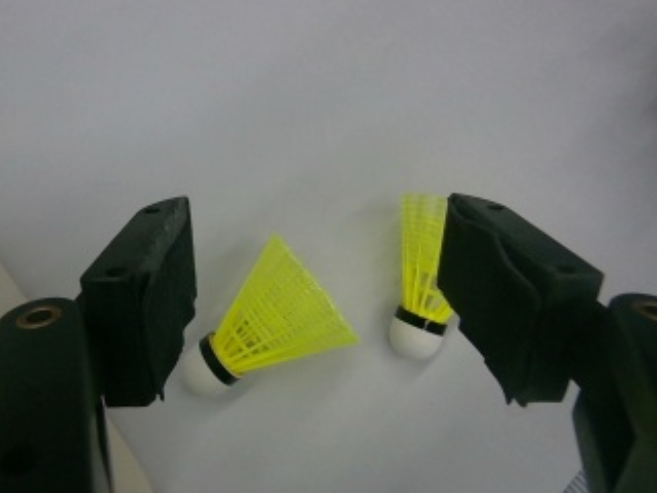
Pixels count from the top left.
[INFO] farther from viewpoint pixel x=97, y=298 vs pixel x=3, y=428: pixel x=97, y=298
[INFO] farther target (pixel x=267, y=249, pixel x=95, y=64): pixel x=95, y=64
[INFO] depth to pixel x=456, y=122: 29.3 cm
